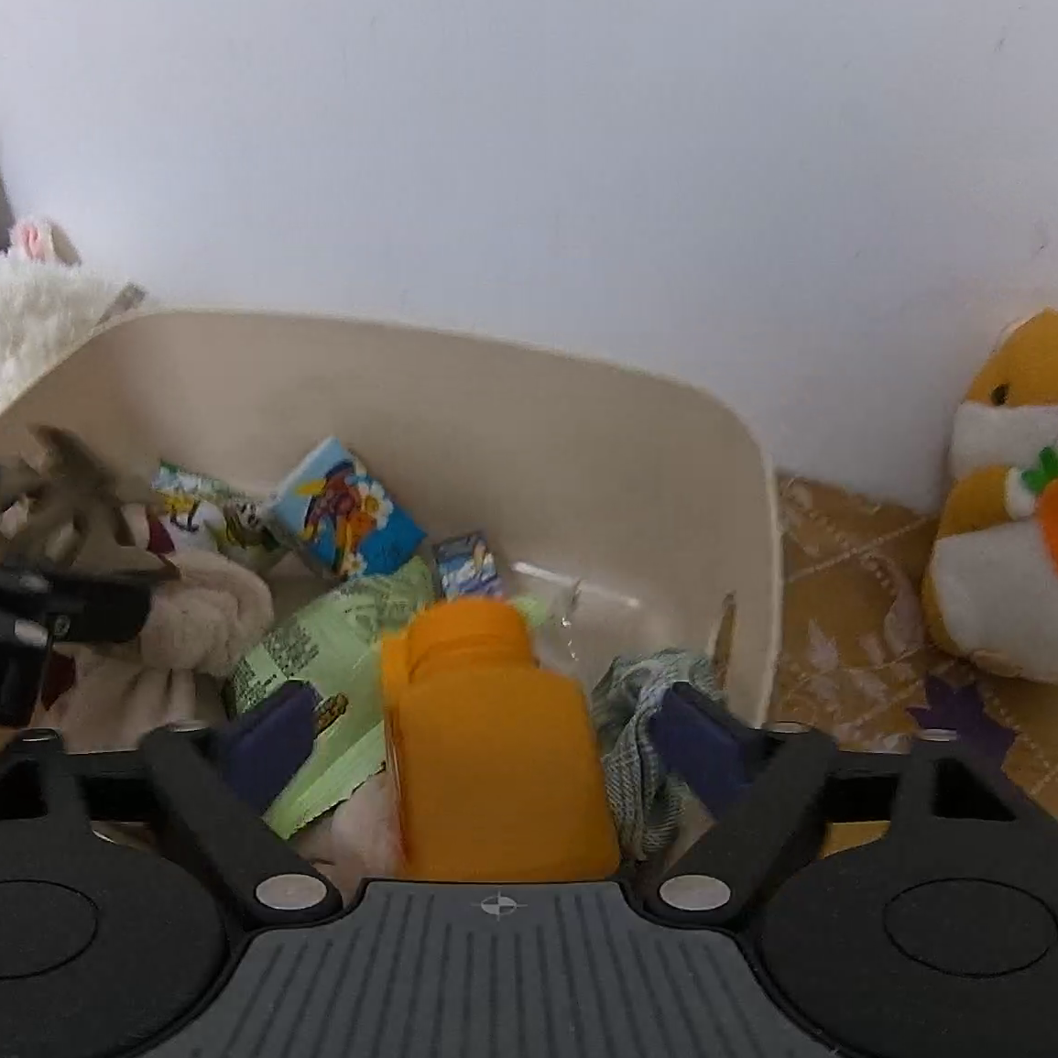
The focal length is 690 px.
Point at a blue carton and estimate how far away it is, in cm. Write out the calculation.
Pixel: (345, 520)
Endpoints: (305, 563), (383, 484)
Span in pixels = √((383 - 305)² + (563 - 484)²) = 111 px
Real span ≈ 4.8 cm
Depth = focal length × real span / span in pixels = 690 × 4.8 / 111 = 29.8 cm
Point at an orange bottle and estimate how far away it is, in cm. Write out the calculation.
Pixel: (492, 734)
Endpoints: (387, 750), (593, 733)
Span in pixels = √((593 - 387)² + (750 - 733)²) = 207 px
Real span ≈ 4.9 cm
Depth = focal length × real span / span in pixels = 690 × 4.9 / 207 = 16.3 cm
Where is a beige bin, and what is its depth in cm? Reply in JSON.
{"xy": [739, 478], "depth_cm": 21.3}
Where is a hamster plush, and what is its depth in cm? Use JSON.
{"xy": [1052, 516], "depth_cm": 20.8}
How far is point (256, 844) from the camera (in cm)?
6.5
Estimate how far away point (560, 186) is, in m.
0.300
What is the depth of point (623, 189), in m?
0.290
